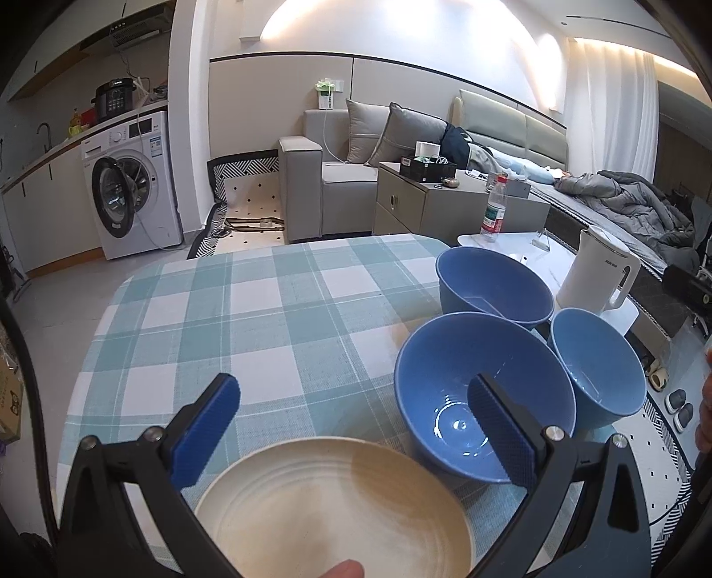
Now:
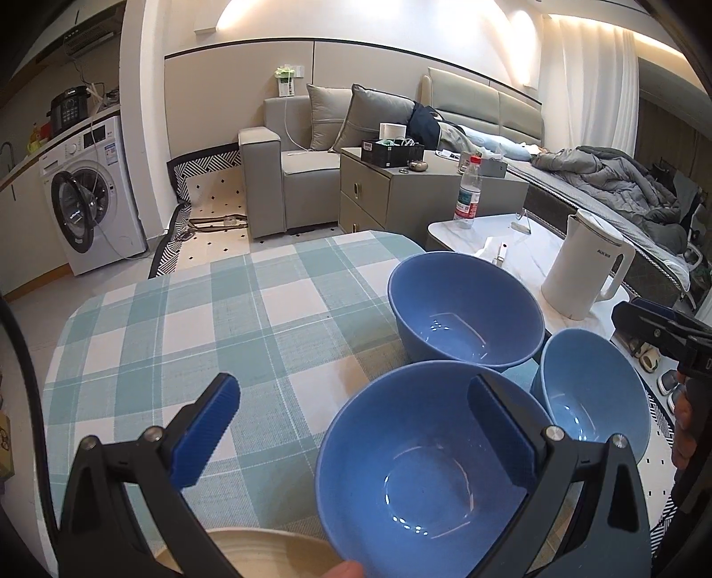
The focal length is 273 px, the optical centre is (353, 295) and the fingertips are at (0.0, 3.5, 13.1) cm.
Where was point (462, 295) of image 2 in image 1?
[490, 283]
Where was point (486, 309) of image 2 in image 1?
[509, 295]
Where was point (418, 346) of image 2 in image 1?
[460, 305]
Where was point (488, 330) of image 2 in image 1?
[511, 312]
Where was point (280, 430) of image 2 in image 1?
[342, 374]
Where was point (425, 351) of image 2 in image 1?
[465, 309]
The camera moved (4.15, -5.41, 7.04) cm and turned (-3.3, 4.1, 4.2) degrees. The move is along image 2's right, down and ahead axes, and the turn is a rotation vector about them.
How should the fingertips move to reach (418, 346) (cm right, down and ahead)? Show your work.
Same point in image 1: (460, 305)
Lens distortion: small
With the camera's turn undone = (460, 305) rotated by (3.3, -4.1, -4.2) degrees = (438, 282)
Shift in y = 282 - 346 = -64 px
Pixels from centre = 282 - 295 = -13 px
Depth = (focal length * move down - pixels from centre * move ahead) / shift = (273 * (-5.41) - (-13) * 7.04) / (-64) = (-1476.93 - (-91.52)) / (-64) = -1385.41 / (-64) = 21.6 cm
Right of the camera ~ 5.3 cm
Down from the camera ~ 4.2 cm
From the fingertips = (right, down, depth) - fingertips = (5.3, 4.2, 21.6) - (0.0, 3.5, 13.1) = (5.3, 0.7, 8.5) cm
If I closed now, would that point be between the fingertips? no
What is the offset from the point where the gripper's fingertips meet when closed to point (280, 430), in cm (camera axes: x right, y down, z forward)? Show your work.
Same point in image 1: (342, 374)
Lens distortion: too large to triangulate
Depth by eye ~ 22.5 cm
Right of the camera ~ -6.9 cm
Down from the camera ~ 12.6 cm
From the fingertips = (right, down, depth) - fingertips = (-6.9, 12.6, 22.5) - (0.0, 3.5, 13.1) = (-6.9, 9.1, 9.4) cm
If I closed now, would that point be between the fingertips? no
